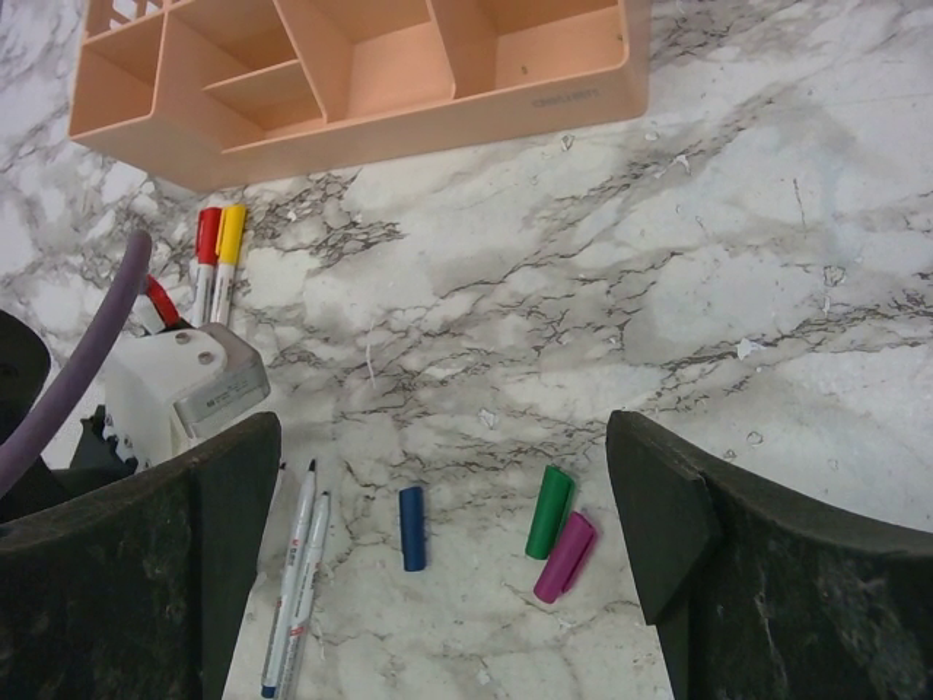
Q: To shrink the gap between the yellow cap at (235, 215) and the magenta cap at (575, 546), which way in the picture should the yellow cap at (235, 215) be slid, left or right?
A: right
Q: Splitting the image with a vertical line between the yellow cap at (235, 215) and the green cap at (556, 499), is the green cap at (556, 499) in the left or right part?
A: right
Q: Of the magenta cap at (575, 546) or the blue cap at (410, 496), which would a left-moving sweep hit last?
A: the blue cap
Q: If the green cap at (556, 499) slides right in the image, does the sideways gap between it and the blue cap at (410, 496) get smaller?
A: no
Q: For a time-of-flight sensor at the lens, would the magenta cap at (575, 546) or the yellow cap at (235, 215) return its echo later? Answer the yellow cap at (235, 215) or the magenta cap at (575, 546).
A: the yellow cap
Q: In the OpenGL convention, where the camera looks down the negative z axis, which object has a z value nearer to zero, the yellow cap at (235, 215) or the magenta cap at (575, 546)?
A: the magenta cap
